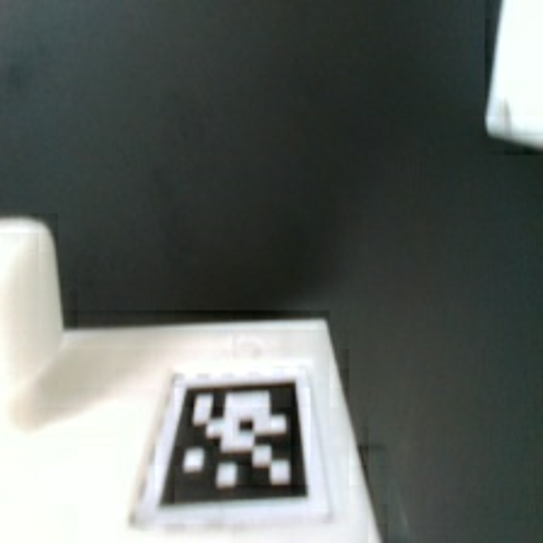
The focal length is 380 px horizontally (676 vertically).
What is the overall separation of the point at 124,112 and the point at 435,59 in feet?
0.264

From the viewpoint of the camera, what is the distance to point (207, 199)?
0.335 ft

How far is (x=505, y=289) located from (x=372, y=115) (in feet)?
0.164

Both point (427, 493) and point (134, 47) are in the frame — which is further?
point (427, 493)

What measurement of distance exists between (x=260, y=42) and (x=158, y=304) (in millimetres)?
48

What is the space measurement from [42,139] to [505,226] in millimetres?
125

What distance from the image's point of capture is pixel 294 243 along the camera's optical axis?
106 mm

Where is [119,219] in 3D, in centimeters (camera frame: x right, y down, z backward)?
(-4.1, -0.7, -10.1)

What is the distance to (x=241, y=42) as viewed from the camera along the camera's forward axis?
97 millimetres

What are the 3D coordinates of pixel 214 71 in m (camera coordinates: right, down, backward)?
(-0.015, -0.028, -0.097)

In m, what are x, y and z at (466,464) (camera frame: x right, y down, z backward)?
(0.060, 0.035, -0.120)

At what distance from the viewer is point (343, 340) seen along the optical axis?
111 millimetres

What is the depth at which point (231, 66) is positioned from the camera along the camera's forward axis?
0.097 metres

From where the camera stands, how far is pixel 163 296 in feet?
0.345

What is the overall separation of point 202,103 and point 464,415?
0.305ft

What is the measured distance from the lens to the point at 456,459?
0.120 meters

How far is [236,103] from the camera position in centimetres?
9.9

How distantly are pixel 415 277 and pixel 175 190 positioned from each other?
0.224 feet

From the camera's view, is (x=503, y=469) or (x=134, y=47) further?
(x=503, y=469)

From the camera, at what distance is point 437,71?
10.1 cm
